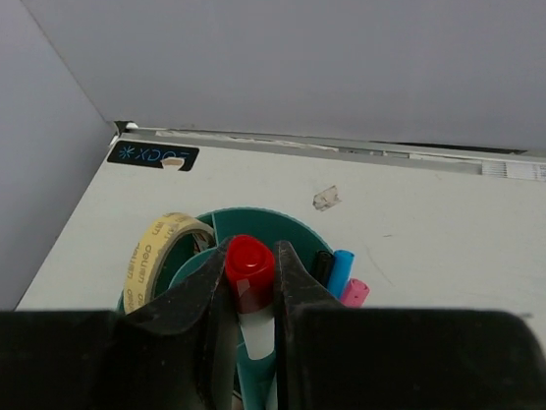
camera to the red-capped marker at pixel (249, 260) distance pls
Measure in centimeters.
11.4cm
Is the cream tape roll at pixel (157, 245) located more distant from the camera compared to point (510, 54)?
no
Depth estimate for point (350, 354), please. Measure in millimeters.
32mm
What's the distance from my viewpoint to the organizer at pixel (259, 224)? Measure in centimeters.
27.7cm
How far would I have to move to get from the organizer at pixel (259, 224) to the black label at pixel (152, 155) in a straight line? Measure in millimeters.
226mm
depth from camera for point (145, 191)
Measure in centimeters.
42.0cm
